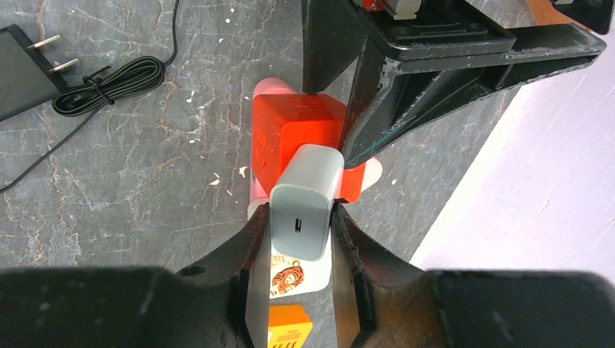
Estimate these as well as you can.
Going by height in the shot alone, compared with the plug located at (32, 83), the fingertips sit lower.
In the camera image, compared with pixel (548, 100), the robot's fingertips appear lower.
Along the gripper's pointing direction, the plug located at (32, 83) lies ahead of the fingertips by 5.2 cm.
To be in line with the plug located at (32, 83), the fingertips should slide 13.5 cm to the left.
